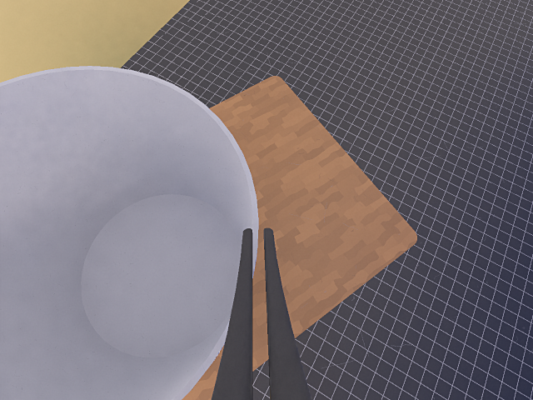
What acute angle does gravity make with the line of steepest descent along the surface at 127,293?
Approx. 90°.
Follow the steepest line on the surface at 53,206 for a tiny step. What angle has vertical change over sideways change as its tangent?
Approx. 85°.
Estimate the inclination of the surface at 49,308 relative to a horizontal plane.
Approx. 83°.
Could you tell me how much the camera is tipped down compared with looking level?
Approx. 70°.
